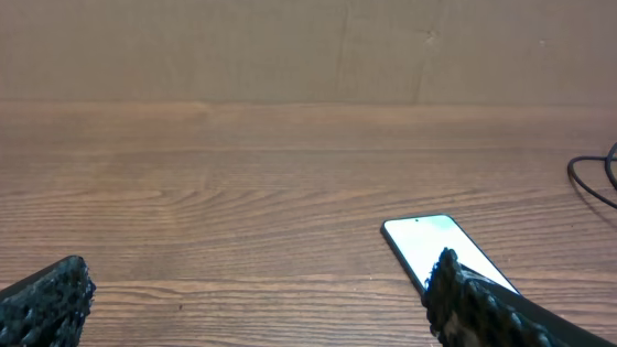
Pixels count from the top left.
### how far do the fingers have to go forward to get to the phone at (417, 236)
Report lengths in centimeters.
around 19.7 cm

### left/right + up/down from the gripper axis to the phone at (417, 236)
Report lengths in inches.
5.7 in to the right / 5.9 in down

